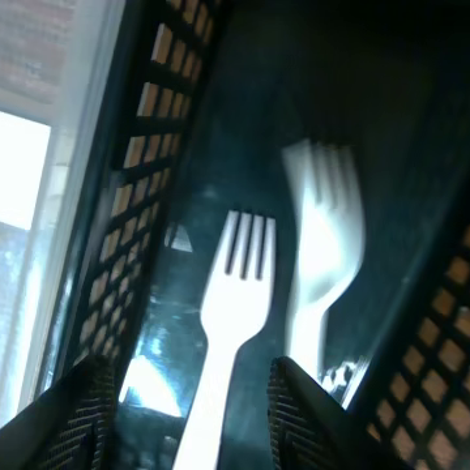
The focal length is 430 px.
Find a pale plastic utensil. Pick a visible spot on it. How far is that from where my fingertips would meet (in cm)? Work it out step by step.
Where the fingertips would meet: at (187, 388), depth ~ 9.5 cm
Pale plastic utensil: at (317, 165), depth ~ 15.8 cm
Forward = object depth - fingertip depth = 15.8 - 9.5 = 6.3 cm
Right of the fingertips ~ 4.9 cm
Down from the fingertips ~ -6.0 cm
Straight-line distance = sqrt(forward**2 + right**2 + down**2) = sqrt(6.3**2 + 4.9**2 + (-6.0)**2) = 10.0 cm
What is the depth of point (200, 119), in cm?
16.0
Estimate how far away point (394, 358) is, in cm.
16.3
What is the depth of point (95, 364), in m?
0.086
